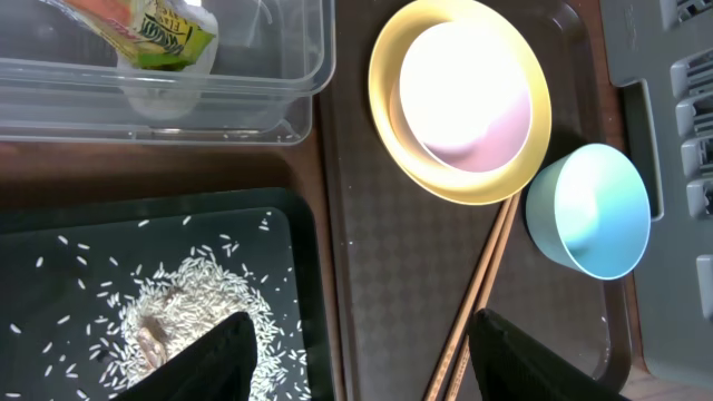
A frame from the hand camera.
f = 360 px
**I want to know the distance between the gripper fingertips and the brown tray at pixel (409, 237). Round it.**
about 0.21m

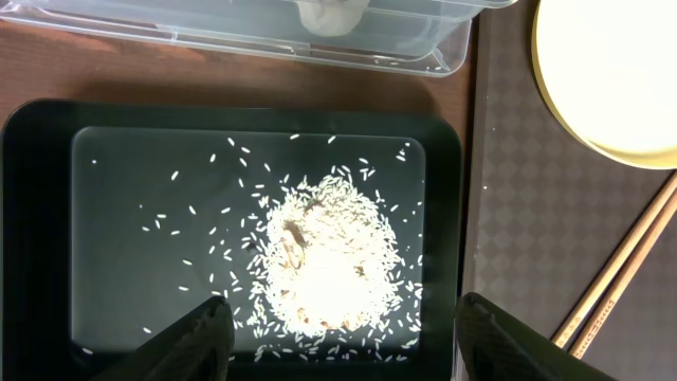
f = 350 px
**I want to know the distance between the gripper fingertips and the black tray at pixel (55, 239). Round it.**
about 0.23m

